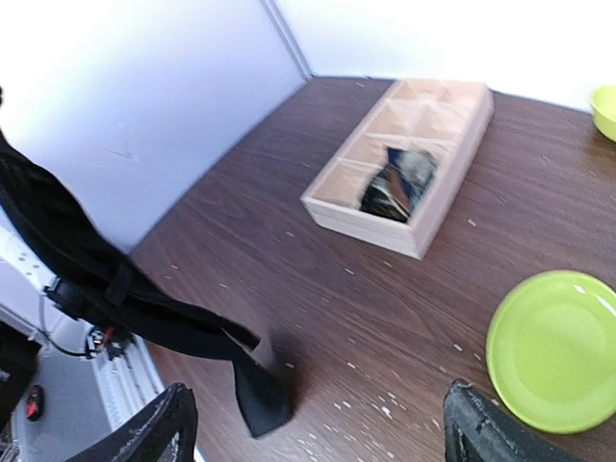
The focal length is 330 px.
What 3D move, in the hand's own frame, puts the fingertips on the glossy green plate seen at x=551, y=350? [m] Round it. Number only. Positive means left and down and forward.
(-0.22, 0.11, 0.10)
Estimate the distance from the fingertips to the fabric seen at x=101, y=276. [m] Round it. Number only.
0.15
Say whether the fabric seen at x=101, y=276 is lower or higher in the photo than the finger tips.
higher
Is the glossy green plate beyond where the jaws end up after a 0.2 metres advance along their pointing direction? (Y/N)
N
